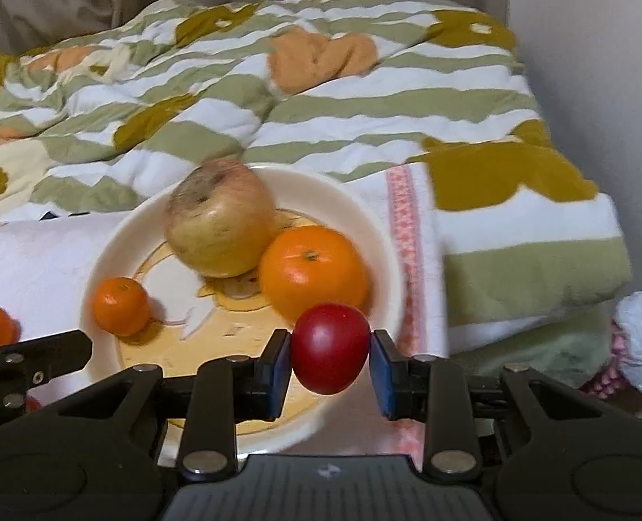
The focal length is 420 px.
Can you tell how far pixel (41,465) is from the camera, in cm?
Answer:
4.9cm
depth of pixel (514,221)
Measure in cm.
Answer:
38.7cm
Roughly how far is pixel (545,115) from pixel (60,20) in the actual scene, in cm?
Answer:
150.6cm
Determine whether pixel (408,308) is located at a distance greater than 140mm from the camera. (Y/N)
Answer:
Y
